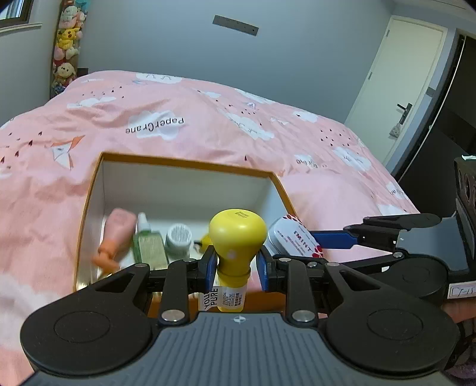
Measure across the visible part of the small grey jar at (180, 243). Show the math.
Actual size ≈ 4.1 cm
Endpoints: (165, 241), (191, 245)
Size in pixels = √((191 - 165)² + (245 - 241)²) = 26 px
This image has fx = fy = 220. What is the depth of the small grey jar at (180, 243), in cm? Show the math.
Depth = focal length · actual size / size in pixels = 220 · 4.1 / 26 = 34.7 cm
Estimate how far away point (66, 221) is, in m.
0.250
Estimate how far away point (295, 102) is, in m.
2.231
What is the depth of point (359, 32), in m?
1.715
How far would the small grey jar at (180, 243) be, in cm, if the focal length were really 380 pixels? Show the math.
Depth = focal length · actual size / size in pixels = 380 · 4.1 / 26 = 59.9 cm
